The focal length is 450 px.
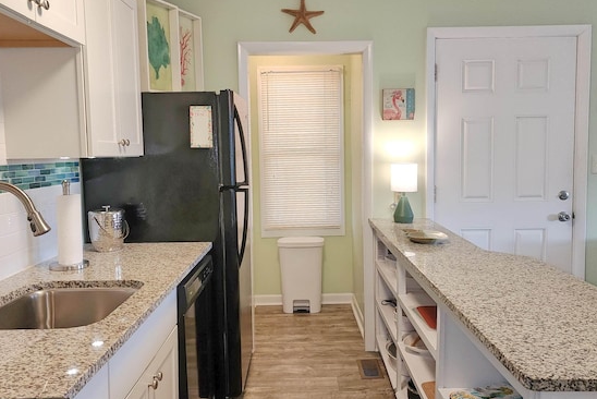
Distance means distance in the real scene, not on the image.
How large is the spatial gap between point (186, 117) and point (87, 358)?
1.44 m

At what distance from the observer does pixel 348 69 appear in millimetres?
3931

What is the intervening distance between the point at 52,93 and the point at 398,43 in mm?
2110

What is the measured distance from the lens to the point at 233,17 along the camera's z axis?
2937 mm

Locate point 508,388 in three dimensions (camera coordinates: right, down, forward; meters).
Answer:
(0.67, 0.61, 1.45)

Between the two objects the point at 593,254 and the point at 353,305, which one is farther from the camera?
the point at 353,305

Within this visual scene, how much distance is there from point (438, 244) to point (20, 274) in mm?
1799

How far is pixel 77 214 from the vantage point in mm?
1836

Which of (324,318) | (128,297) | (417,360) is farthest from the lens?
(324,318)

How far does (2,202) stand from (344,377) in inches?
79.7

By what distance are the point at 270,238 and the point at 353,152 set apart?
108 centimetres

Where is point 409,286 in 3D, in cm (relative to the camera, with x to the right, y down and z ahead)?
(55, 43, 225)

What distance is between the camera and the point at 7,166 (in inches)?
69.0

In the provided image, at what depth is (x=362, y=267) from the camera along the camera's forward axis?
330 cm

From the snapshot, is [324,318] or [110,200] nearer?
[110,200]

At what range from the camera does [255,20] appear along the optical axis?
2942 mm

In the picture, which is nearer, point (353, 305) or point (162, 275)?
point (162, 275)

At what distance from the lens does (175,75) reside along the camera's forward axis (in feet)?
8.83

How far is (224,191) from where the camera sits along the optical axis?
228 cm

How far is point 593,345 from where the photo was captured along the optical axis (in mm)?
1048

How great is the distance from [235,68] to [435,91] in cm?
132

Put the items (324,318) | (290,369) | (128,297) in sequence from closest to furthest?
(128,297)
(290,369)
(324,318)

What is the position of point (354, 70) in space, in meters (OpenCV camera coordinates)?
(0.45, -1.03, 3.56)
